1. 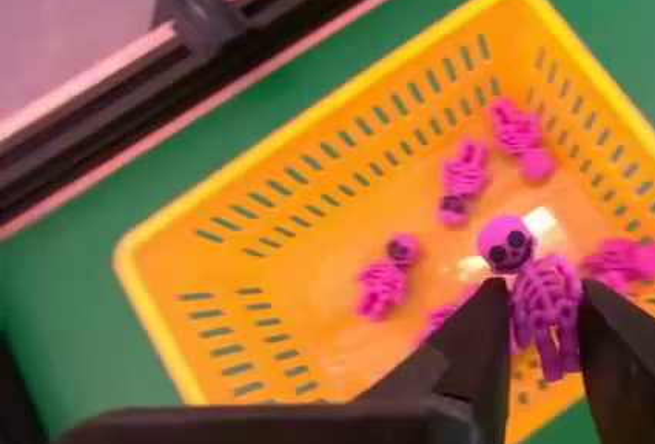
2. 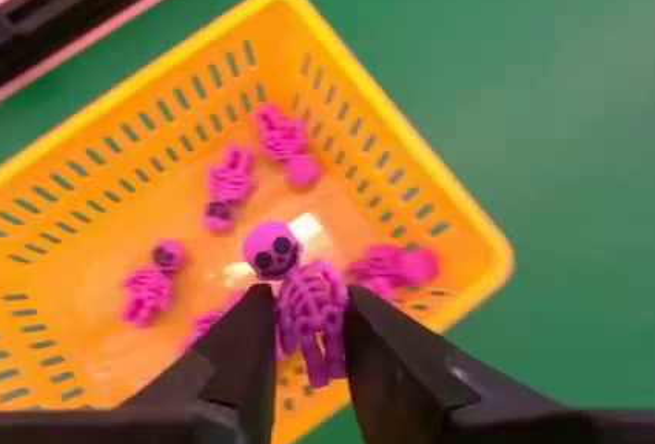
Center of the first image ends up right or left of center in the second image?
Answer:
left
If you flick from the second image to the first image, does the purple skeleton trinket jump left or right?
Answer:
right
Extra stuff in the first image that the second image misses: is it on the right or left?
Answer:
left
